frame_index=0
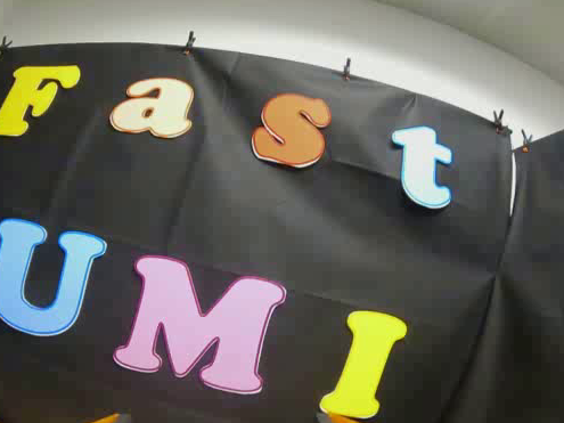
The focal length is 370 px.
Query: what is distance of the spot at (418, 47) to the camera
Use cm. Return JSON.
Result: {"answer_cm": 130.6}
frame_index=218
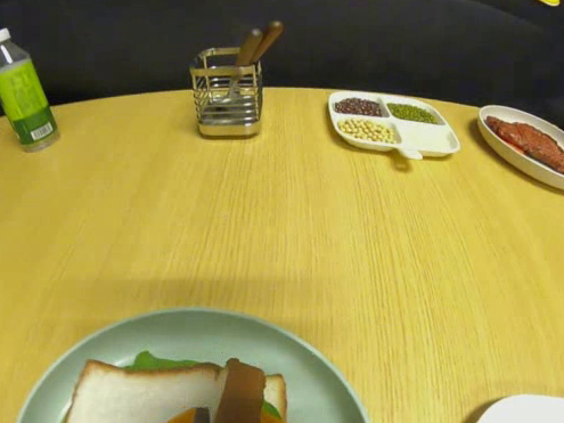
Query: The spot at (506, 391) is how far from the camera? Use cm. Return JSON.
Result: {"answer_cm": 19.5}
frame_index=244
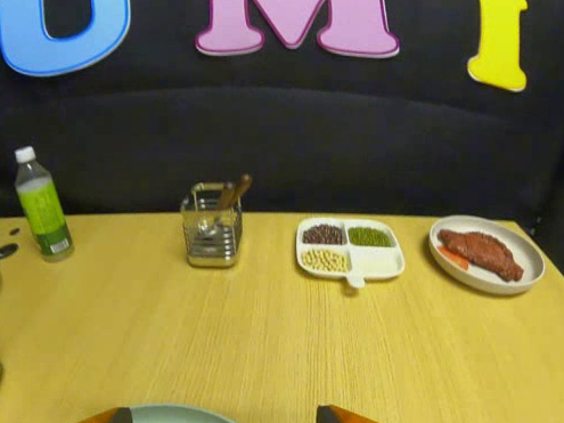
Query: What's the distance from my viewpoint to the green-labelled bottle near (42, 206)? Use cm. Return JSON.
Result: {"answer_cm": 50.1}
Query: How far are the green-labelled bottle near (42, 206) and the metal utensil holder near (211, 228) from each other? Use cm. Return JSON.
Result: {"answer_cm": 27.9}
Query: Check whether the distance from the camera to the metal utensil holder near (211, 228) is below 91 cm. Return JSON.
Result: {"answer": true}
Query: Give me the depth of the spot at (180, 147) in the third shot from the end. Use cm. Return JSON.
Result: {"answer_cm": 92.5}
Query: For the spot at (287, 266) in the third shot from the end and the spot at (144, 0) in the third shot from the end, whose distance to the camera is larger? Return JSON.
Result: {"answer": "spot at (144, 0) in the third shot from the end"}
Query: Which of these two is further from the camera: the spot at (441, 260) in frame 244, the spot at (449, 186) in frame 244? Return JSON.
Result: {"answer": "spot at (449, 186) in frame 244"}
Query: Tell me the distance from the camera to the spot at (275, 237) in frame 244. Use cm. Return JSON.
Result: {"answer_cm": 60.6}
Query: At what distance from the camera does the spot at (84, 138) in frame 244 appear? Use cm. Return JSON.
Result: {"answer_cm": 64.1}
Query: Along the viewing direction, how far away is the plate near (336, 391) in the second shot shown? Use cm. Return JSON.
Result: {"answer_cm": 18.4}
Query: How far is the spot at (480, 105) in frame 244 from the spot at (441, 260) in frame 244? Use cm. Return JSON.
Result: {"answer_cm": 38.6}
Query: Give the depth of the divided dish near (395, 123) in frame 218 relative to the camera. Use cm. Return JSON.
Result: {"answer_cm": 44.5}
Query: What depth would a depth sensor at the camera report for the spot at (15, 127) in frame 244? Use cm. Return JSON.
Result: {"answer_cm": 61.2}
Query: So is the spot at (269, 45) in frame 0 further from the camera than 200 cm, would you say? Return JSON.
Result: {"answer": false}
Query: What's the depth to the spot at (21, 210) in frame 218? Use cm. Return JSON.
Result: {"answer_cm": 33.8}
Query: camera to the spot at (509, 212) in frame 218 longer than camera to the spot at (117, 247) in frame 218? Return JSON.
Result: {"answer": true}
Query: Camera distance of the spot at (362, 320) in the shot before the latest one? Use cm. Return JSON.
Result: {"answer_cm": 24.4}
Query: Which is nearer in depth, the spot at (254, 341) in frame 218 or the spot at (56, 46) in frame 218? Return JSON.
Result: {"answer": "spot at (254, 341) in frame 218"}
